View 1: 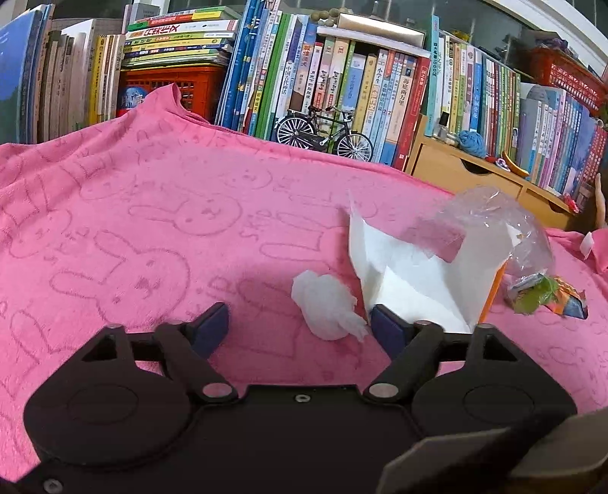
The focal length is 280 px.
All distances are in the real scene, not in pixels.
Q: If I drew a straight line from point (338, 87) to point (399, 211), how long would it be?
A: roughly 26.7 centimeters
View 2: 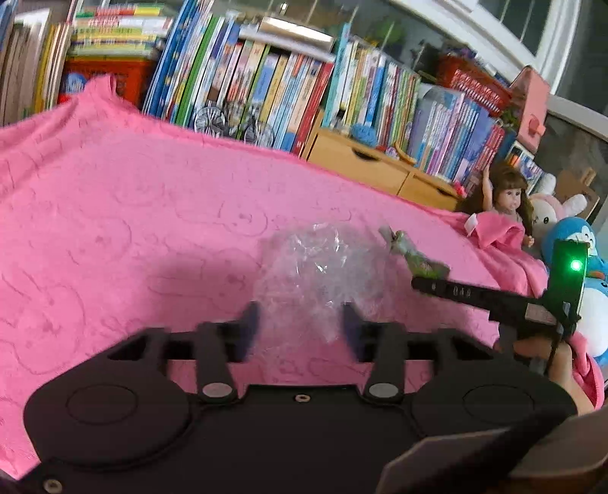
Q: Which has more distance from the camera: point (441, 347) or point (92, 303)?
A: Point (92, 303) is further.
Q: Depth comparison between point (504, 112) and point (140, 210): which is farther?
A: The farther one is point (504, 112).
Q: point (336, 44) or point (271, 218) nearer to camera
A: Going with point (271, 218).
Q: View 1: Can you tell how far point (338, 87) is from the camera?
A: 45.1 centimeters, roughly.
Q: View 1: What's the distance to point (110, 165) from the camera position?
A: 28.0 centimeters from the camera.
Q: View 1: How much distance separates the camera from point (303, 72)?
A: It's about 44.0 centimeters away.
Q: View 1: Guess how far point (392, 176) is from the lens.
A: The depth is 44.5 centimeters.
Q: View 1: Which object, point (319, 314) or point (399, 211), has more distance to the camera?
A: Point (399, 211), it's more distant.
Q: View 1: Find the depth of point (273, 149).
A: 42.5 centimeters.
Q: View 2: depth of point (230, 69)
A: Its depth is about 48.1 centimeters.
